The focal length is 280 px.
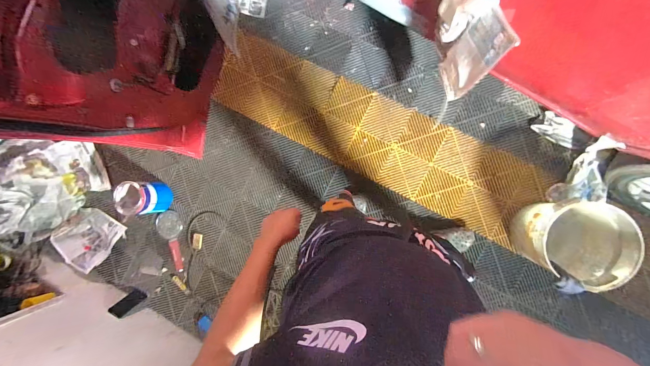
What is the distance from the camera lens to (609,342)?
1.103 m

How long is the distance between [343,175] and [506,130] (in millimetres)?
754

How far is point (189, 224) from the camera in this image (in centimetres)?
141.3

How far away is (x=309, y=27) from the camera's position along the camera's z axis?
134.2 centimetres

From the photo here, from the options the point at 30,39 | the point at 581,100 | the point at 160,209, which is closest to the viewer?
the point at 30,39

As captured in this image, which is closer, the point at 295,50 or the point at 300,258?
the point at 300,258

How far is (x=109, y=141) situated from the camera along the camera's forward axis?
30.63 inches

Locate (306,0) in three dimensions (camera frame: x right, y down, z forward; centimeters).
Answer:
(-8.8, -89.2, 135.2)

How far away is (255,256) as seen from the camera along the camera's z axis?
52.6cm

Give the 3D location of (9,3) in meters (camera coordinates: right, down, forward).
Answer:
(-0.543, -0.309, 0.477)

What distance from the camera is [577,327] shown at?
1.139 m

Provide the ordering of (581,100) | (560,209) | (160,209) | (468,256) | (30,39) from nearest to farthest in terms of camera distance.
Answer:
(30,39) → (581,100) → (560,209) → (468,256) → (160,209)

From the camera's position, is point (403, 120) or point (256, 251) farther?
point (403, 120)

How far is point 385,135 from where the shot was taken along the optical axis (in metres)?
1.332

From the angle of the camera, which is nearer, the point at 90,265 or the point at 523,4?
the point at 523,4

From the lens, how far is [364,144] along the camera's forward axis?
1347 millimetres

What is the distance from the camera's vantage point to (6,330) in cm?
99.0

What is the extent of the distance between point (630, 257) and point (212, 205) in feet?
5.553

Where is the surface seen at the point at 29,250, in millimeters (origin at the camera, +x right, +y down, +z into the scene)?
(-1351, 307, 1265)

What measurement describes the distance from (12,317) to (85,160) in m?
0.709

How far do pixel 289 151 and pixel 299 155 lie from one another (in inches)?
2.28

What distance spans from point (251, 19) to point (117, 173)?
3.483 ft

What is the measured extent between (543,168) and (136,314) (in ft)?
6.501
